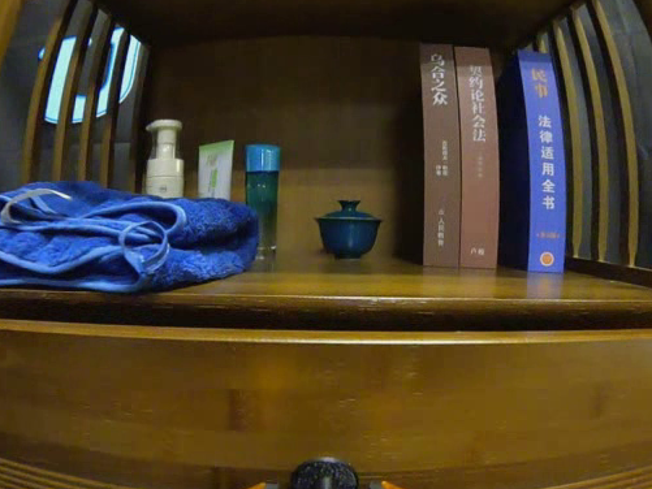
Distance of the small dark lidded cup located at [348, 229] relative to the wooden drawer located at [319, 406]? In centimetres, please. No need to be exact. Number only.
30
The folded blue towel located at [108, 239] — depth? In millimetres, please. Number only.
216
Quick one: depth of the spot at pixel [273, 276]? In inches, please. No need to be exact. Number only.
12
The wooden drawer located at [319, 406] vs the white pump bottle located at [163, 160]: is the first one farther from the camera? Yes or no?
No
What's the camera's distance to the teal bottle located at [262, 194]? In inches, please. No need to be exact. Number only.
18
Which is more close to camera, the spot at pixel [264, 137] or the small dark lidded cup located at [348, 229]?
small dark lidded cup located at [348, 229]
